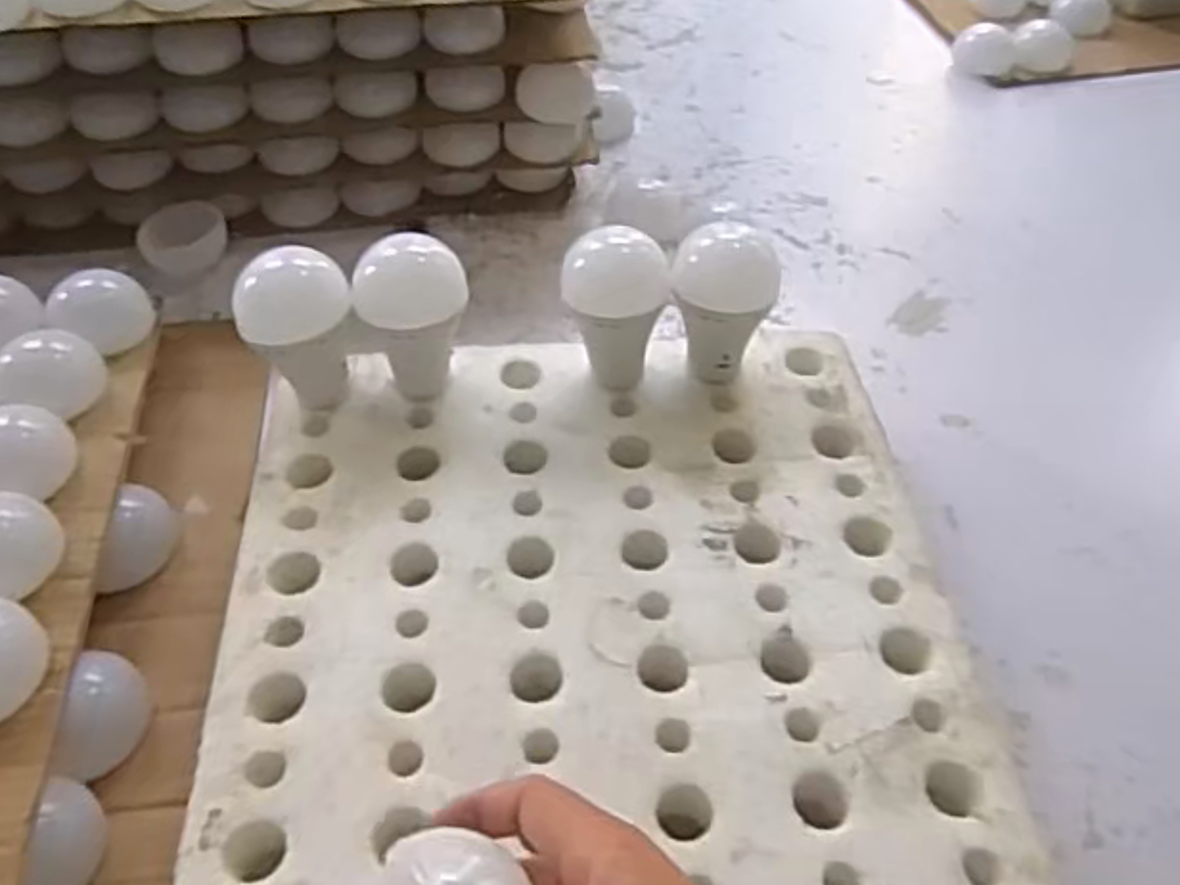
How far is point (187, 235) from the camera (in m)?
0.826
